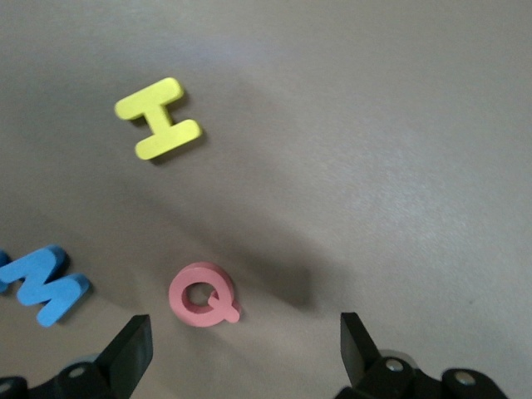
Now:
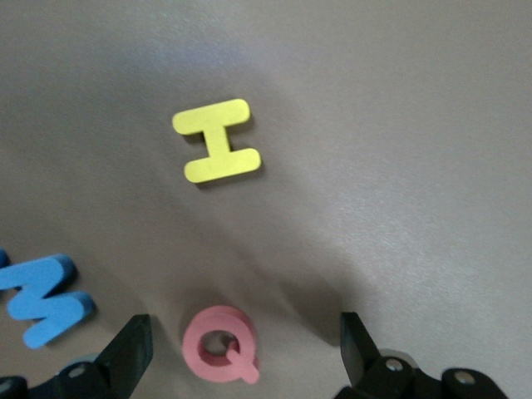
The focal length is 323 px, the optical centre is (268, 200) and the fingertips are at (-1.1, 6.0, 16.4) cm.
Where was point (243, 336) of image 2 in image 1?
[218, 284]
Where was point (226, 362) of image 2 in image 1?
[209, 309]
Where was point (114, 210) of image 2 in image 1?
[87, 198]
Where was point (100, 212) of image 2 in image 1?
[75, 202]
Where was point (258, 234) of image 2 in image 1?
[215, 196]
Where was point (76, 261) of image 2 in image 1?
[65, 248]
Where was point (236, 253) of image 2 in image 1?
[201, 216]
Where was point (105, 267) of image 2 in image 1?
[92, 248]
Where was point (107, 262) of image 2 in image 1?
[92, 244]
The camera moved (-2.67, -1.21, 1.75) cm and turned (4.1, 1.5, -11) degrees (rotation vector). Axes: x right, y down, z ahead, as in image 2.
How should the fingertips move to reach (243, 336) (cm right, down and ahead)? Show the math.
In image 1: (218, 284)
Lens distortion: small
Without the rotation = (218, 284) rotated by (-4.1, -1.5, 11) degrees = (190, 297)
Disparity in x = 190 - 243 = -53 px
Pixels from centre = 190 - 268 = -78 px
Depth = (focal length * move right - pixels from centre * move ahead) / disparity = (323 * (-2.67) - (-78) * 1.75) / (-53) = (-862.41 - (-136.5)) / (-53) = -725.91 / (-53) = 13.7 cm
Right of the camera = (x - centre x) * depth / focal length = (243 - 268) * 13.7 / 323 = -1.1 cm
Down from the camera = (y - centre y) * depth / focal length = (336 - 200) * 13.7 / 323 = 5.8 cm
From the fingertips = (right, down, depth) - fingertips = (-1.1, 5.8, 13.7) - (-1.1, 6.0, 16.4) = (0.0, -0.2, -2.7) cm
Would the fingertips close on that exact spot? maybe
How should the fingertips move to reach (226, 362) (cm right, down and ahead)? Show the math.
In image 1: (209, 309)
Lens distortion: small
Without the rotation = (209, 309) rotated by (-4.1, -1.5, 11) degrees = (176, 321)
Disparity in x = 176 - 226 = -50 px
Pixels from centre = 176 - 268 = -92 px
Depth = (focal length * move right - pixels from centre * move ahead) / disparity = (323 * (-2.67) - (-92) * 1.75) / (-50) = (-862.41 - (-161)) / (-50) = -701.41 / (-50) = 14.0 cm
Right of the camera = (x - centre x) * depth / focal length = (226 - 268) * 14.0 / 323 = -1.8 cm
Down from the camera = (y - centre y) * depth / focal length = (362 - 200) * 14.0 / 323 = 7.0 cm
From the fingertips = (right, down, depth) - fingertips = (-1.8, 7.0, 14.0) - (-1.1, 6.0, 16.4) = (-0.7, 1.0, -2.4) cm
Would the fingertips close on that exact spot? yes
